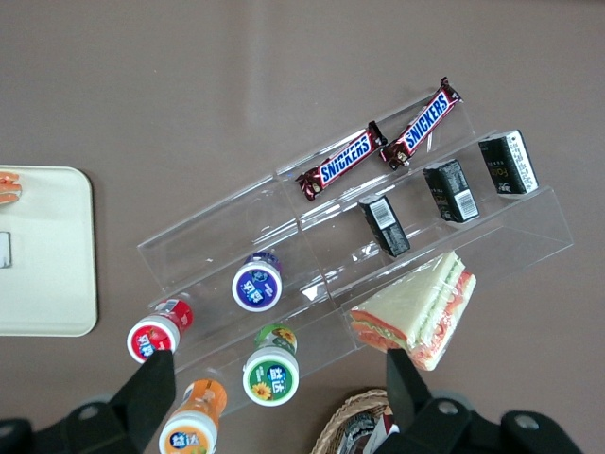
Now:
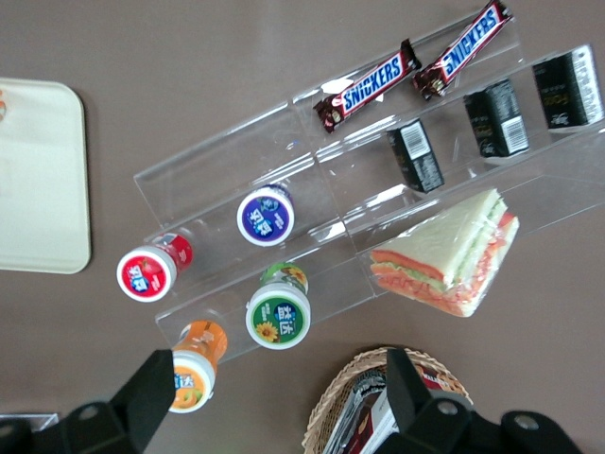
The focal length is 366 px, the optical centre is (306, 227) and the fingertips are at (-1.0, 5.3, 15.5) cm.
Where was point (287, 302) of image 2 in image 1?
[278, 364]
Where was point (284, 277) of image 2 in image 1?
[275, 340]
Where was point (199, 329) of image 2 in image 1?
[201, 388]
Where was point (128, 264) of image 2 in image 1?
[137, 333]
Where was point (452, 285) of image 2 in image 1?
[415, 345]
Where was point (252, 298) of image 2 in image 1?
[248, 361]
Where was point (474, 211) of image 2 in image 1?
[434, 274]
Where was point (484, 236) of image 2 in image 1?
[442, 298]
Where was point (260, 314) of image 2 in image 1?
[255, 376]
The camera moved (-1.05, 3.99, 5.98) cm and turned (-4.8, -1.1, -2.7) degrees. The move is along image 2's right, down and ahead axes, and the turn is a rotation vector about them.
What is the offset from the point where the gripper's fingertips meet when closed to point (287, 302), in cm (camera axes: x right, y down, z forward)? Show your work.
Same point in image 1: (278, 364)
Lens distortion: small
With the camera's turn undone = (278, 364) rotated by (4.8, 1.1, 2.7) degrees = (280, 329)
Shift in y = 329 - 302 = 27 px
Pixels from centre = 329 - 227 = 102 px
Depth = (focal length * move down - pixels from centre * move ahead) / shift = (366 * 3.99 - 102 * 5.98) / 27 = (1460.34 - 609.96) / 27 = 850.38 / 27 = 31.5 cm
Right of the camera = (x - centre x) * depth / focal length = (287 - 306) * 31.5 / 366 = -1.6 cm
Down from the camera = (y - centre y) * depth / focal length = (302 - 227) * 31.5 / 366 = 6.5 cm
Offset = (right, down, depth) - fingertips = (-1.6, 6.5, 31.5) - (-1.0, 5.3, 15.5) = (-0.6, 1.2, 16.0) cm
If I closed now, would that point be between the fingertips? no
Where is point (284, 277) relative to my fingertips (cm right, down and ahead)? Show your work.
Same point in image 1: (275, 340)
Lens distortion: small
With the camera's turn undone = (275, 340) rotated by (4.8, 1.1, 2.7) degrees = (278, 306)
Shift in y = 306 - 277 = 29 px
Pixels from centre = 306 - 227 = 79 px
Depth = (focal length * move down - pixels from centre * move ahead) / shift = (366 * 3.99 - 79 * 5.98) / 29 = (1460.34 - 472.42) / 29 = 987.92 / 29 = 34.1 cm
Right of the camera = (x - centre x) * depth / focal length = (284 - 306) * 34.1 / 366 = -2.0 cm
Down from the camera = (y - centre y) * depth / focal length = (277 - 227) * 34.1 / 366 = 4.7 cm
Offset = (right, down, depth) - fingertips = (-2.0, 4.7, 34.1) - (-1.0, 5.3, 15.5) = (-1.0, -0.6, 18.6) cm
If I closed now, would that point be between the fingertips? no
